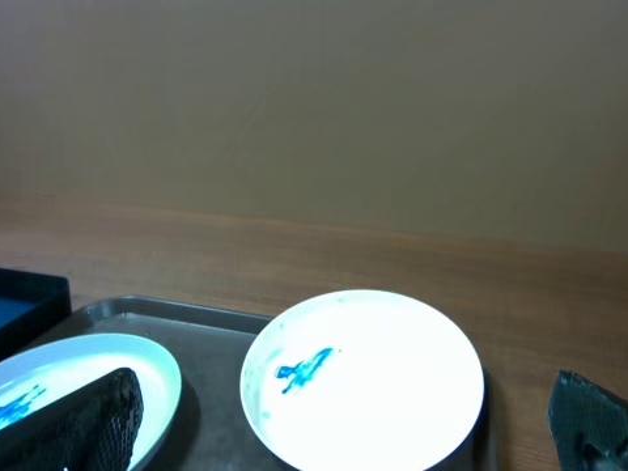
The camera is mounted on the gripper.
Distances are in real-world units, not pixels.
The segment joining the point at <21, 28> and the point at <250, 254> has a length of 53.7 cm.
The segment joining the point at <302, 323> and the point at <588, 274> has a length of 36.5 cm.
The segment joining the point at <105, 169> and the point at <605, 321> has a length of 78.8 cm.
